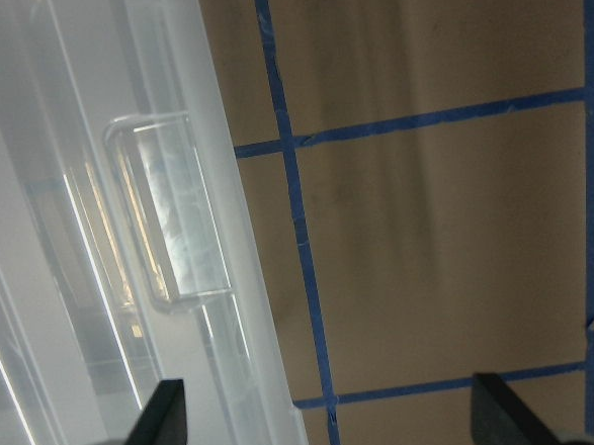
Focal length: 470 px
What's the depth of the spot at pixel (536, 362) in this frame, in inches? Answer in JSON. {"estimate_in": 16.7}
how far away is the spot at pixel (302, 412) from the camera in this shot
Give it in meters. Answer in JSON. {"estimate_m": 0.439}
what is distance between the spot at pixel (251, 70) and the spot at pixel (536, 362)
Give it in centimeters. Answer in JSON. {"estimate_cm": 35.3}
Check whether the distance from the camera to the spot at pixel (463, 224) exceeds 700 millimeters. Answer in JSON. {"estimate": false}
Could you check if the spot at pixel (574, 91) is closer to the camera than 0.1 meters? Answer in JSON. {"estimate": false}
